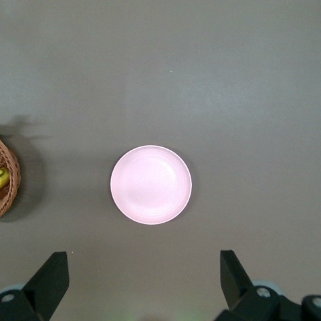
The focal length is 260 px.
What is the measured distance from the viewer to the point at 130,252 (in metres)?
0.68

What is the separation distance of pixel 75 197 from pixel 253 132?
1.560 ft

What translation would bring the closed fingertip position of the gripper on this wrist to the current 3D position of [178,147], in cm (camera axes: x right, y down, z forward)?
(5.5, -9.2, 47.4)

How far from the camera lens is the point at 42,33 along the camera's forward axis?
607 mm

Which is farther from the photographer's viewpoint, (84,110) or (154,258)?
(154,258)

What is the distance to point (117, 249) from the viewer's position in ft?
2.23

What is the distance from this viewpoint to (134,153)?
62.5 centimetres

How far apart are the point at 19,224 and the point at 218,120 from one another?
57.9 cm

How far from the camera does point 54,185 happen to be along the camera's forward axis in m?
0.66

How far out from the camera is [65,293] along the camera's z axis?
0.70m

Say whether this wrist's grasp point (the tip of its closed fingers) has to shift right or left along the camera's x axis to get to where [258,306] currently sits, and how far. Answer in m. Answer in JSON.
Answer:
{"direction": "right", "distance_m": 0.047}

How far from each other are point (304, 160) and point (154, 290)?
51.6 cm

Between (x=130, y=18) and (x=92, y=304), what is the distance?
744mm

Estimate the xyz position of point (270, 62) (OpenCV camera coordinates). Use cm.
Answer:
(25.9, -23.0, 60.4)

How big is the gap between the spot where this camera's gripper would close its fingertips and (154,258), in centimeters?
55.4

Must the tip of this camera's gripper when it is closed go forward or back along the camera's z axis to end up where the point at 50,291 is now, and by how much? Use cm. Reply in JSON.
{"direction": "back", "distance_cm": 3.9}

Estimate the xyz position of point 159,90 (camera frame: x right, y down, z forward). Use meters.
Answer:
(-0.002, -0.167, 0.620)

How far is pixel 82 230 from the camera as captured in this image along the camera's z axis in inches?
26.58

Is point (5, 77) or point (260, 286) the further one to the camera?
point (5, 77)

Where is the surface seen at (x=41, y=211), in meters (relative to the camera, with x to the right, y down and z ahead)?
(-0.309, 0.133, 0.671)

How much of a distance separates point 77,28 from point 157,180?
407 mm

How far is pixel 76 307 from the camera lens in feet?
2.32

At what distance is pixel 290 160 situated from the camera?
2.085 feet

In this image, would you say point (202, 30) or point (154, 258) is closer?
point (202, 30)

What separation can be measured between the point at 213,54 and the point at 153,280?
1.951 feet
